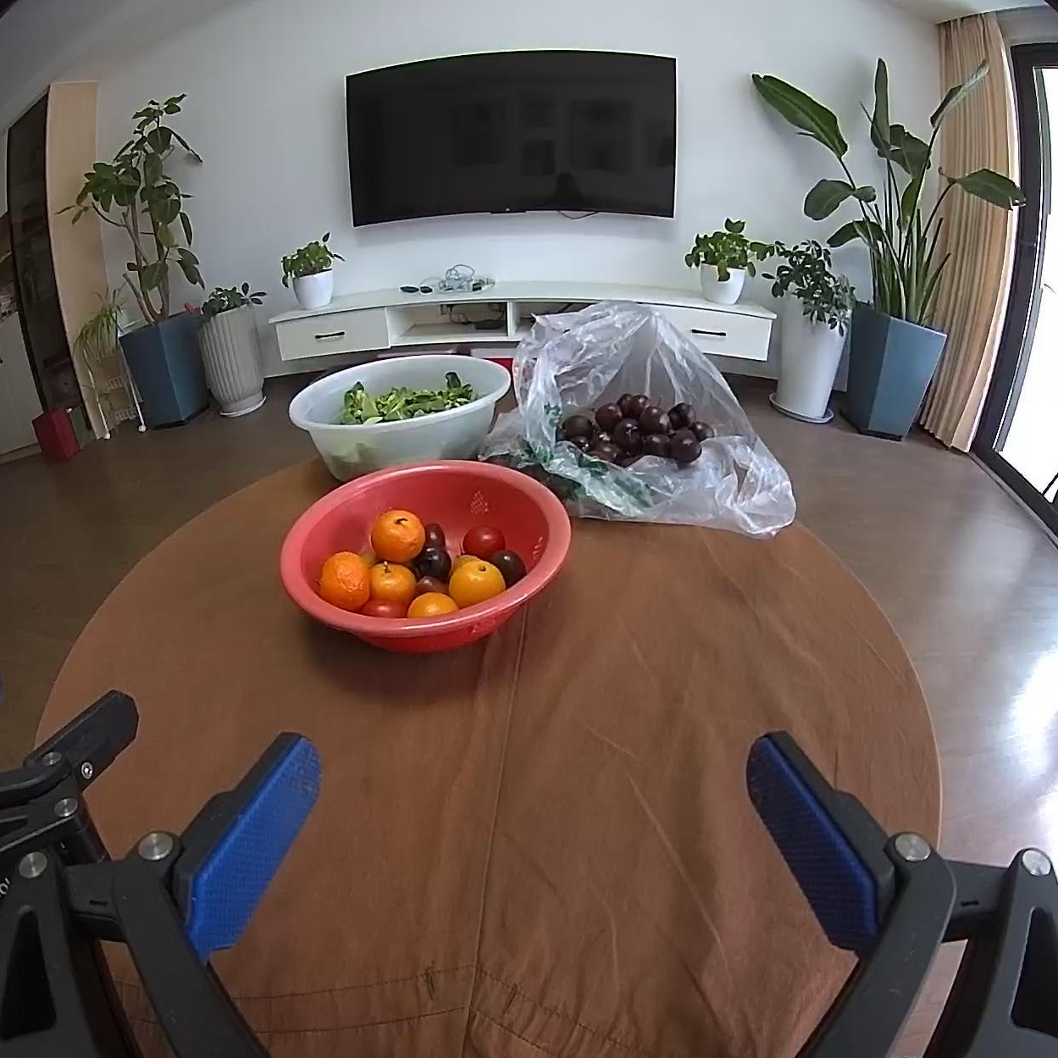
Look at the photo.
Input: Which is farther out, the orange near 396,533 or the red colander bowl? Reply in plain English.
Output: That's the red colander bowl.
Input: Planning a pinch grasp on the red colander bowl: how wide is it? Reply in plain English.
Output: roughly 185mm
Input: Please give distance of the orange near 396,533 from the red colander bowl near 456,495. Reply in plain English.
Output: About 81mm.
